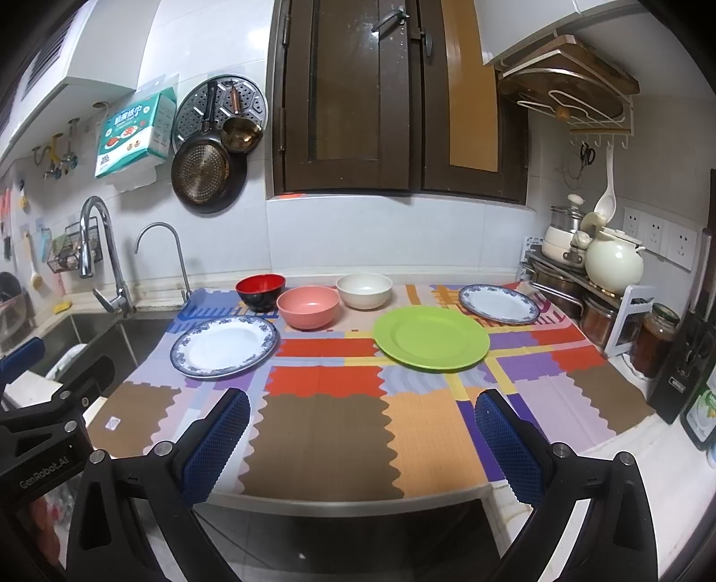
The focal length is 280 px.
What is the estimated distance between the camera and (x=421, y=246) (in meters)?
0.676

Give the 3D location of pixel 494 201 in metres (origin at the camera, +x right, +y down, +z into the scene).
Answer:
(0.377, -0.305, 0.680)

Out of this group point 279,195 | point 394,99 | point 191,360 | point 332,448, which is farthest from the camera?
point 279,195

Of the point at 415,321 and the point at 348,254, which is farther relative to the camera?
the point at 348,254

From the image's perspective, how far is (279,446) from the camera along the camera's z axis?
0.280 metres

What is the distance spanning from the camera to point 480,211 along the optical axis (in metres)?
0.639

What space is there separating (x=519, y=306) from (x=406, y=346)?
35.3 cm

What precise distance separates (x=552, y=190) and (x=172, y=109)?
1.062 m

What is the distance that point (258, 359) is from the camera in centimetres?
40.8

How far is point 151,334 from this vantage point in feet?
1.720

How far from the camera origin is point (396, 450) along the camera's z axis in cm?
27.9

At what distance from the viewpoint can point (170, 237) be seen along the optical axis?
609 mm

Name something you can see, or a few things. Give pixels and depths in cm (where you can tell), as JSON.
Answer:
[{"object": "smaller blue-rimmed plate", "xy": [499, 303], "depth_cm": 62.2}, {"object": "black knife block", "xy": [687, 358]}, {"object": "patchwork mat", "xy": [322, 430], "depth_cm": 30.6}]

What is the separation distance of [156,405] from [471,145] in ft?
2.980

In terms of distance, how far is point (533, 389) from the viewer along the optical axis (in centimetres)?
35.2

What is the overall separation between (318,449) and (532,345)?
430 millimetres

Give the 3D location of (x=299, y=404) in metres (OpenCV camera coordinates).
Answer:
(-0.084, 0.128, 0.344)

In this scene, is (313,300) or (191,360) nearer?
(191,360)
